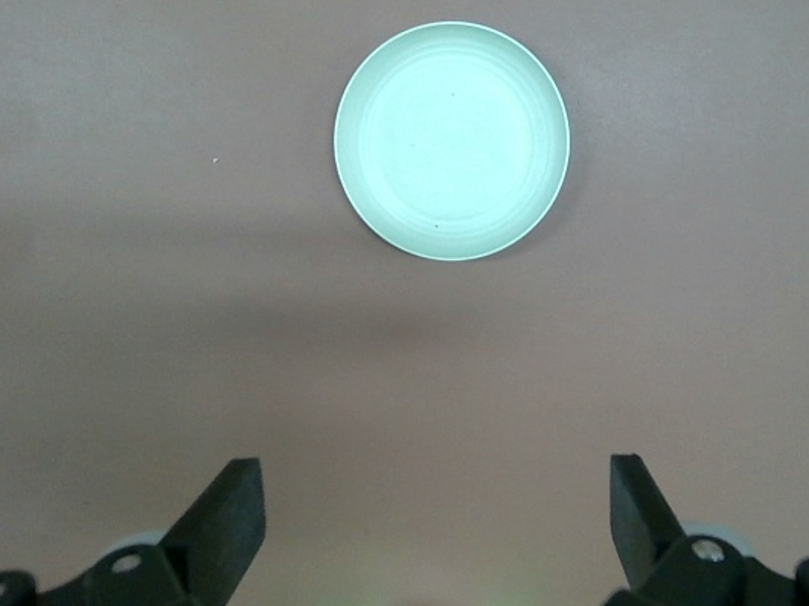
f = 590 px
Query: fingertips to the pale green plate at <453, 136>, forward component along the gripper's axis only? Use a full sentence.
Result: The axial distance from the jaws to the pale green plate at <453, 136> is 42.9 cm.
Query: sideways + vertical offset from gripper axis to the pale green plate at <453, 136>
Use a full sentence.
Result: The in-plane displacement from the gripper axis to the pale green plate at <453, 136> amounts to 0.7 cm left and 12.5 cm up.
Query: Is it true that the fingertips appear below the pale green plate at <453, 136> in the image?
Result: Yes.
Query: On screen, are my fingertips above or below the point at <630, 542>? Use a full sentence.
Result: In the photo, the fingertips are above the point at <630, 542>.
